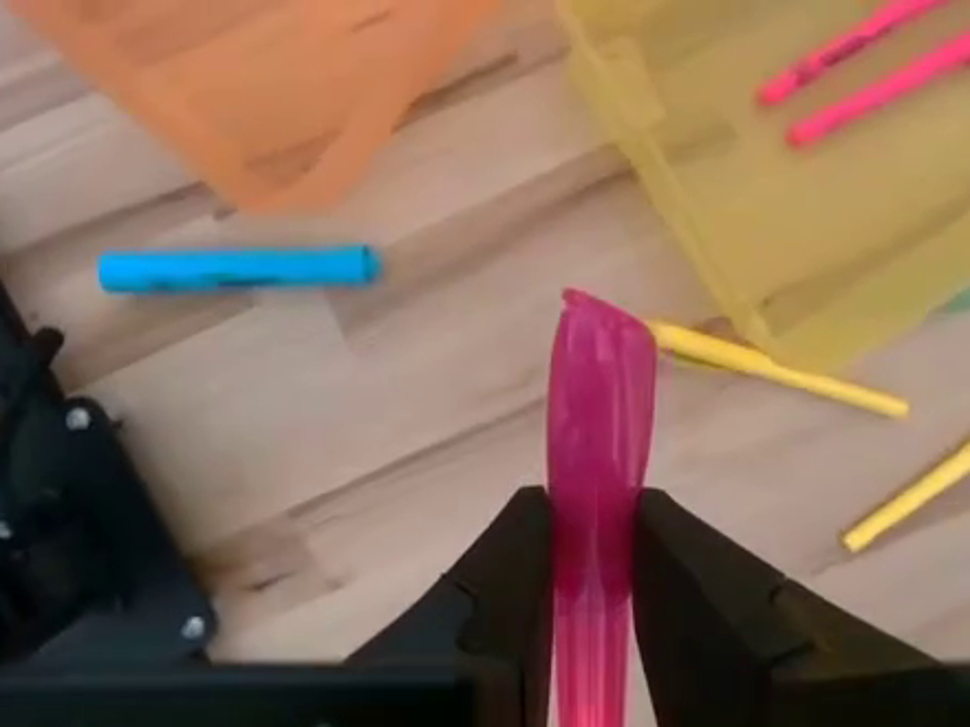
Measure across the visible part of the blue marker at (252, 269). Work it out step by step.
Physical span ≈ 12.2 cm
Edges: (100, 273), (380, 267)
Apparent span = √((380 − 100)² + (273 − 267)²) = 280 px
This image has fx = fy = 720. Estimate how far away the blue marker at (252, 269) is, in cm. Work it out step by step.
Distance = focal length × physical span / apparent span = 720 × 12.2 / 280 = 31.4 cm
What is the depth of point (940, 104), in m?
0.326
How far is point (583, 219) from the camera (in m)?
0.329
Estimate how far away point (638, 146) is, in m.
0.325
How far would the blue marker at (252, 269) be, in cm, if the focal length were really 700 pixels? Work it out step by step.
Distance = focal length × physical span / apparent span = 700 × 12.2 / 280 = 30.5 cm
